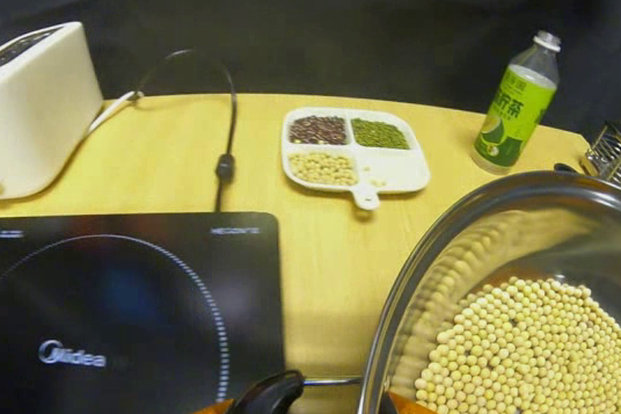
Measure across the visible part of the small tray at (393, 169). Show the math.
True size ≈ 15.3 cm
Edges: (282, 154), (425, 163)
Size in the image = √((425 - 282)² + (163 - 154)²) = 143 px
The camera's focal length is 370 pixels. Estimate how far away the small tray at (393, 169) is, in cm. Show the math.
Distance = focal length × true size / size in the image = 370 × 15.3 / 143 = 39.6 cm
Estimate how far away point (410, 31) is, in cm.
48.4
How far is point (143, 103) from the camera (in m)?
0.44
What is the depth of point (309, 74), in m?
0.54
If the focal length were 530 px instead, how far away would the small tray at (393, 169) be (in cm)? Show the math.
Distance = focal length × true size / size in the image = 530 × 15.3 / 143 = 56.7 cm
